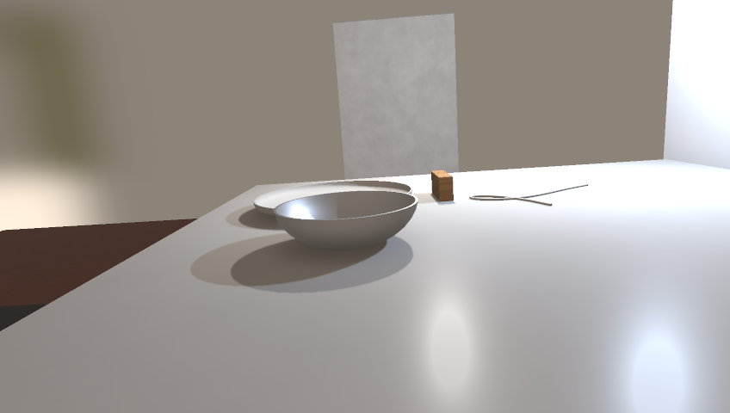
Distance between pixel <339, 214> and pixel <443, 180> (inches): 8.6
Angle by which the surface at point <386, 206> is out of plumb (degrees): 33
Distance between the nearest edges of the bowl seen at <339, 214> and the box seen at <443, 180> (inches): 6.6
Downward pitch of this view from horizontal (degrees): 11
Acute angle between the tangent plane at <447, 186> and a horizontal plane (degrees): 90
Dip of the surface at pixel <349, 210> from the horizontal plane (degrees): 50
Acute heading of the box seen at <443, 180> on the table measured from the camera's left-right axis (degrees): 90
